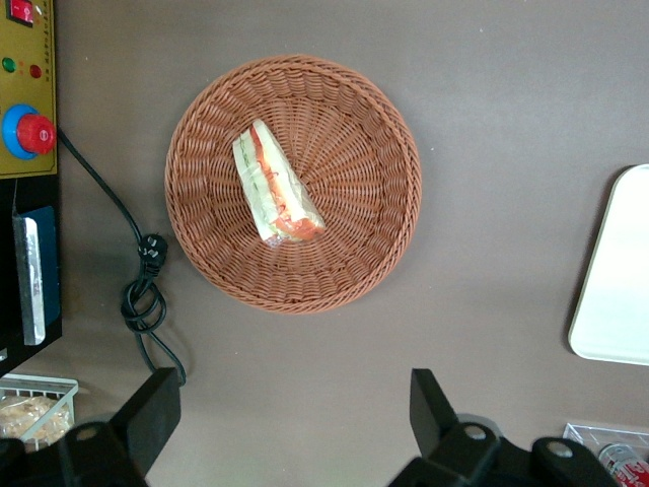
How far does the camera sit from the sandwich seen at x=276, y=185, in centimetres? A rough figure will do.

40 cm

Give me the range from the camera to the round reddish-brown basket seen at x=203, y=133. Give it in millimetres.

457 mm

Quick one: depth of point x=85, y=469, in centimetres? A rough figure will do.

9 cm

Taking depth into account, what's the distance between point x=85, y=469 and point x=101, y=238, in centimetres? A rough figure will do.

51 cm

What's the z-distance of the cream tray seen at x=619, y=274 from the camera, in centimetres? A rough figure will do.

51 cm

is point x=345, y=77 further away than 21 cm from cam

yes

